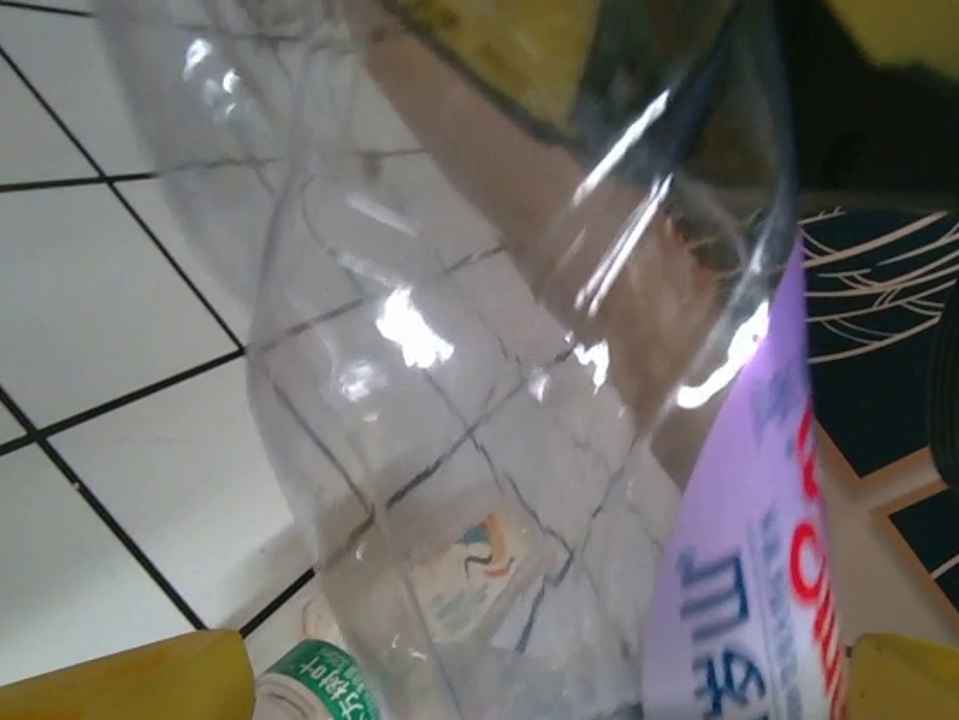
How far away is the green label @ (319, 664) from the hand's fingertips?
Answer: 0.153 meters
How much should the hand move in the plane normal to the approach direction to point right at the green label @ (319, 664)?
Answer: 0.073 meters to the left and 0.097 meters down
